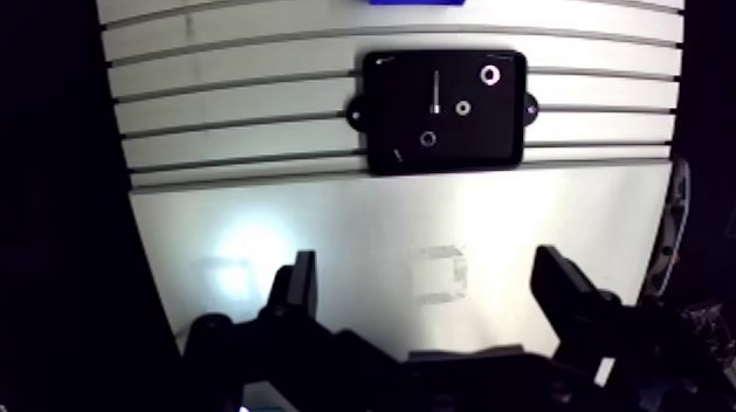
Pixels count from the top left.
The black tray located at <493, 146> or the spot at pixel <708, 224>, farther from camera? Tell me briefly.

The spot at pixel <708, 224> is further.

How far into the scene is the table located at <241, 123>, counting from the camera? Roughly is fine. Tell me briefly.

The camera is 54 centimeters from the table located at <241, 123>.

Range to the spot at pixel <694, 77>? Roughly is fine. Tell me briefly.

That's 145 centimeters.

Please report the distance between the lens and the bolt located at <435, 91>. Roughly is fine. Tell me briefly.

The depth is 52 centimeters.

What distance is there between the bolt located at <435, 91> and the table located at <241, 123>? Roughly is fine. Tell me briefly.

About 24 centimeters apart.

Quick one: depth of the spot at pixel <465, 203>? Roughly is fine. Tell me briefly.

Roughly 59 centimeters.

